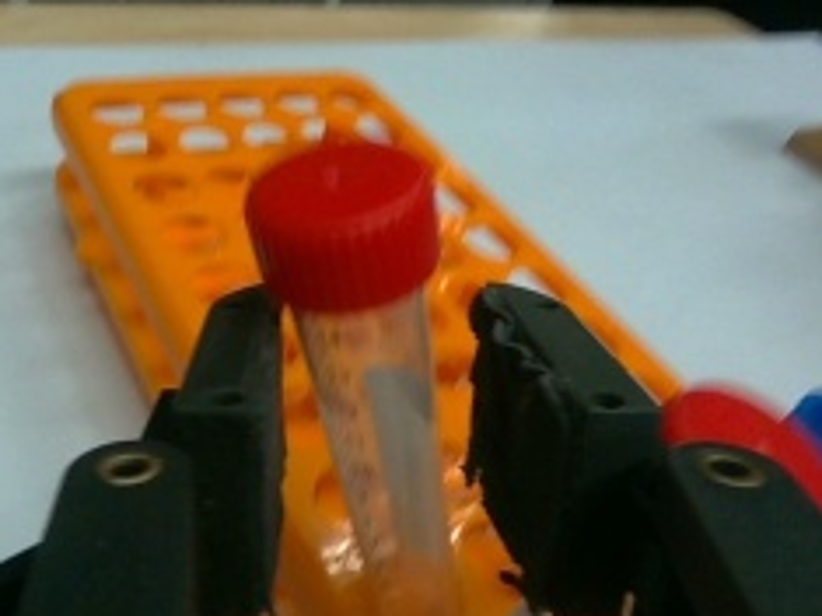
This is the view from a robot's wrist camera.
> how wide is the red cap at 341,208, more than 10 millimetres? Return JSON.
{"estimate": true}
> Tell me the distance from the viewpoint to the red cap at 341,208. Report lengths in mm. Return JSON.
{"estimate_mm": 85}
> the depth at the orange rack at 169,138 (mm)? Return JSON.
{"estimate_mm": 241}
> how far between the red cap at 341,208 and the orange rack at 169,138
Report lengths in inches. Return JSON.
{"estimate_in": 6.7}
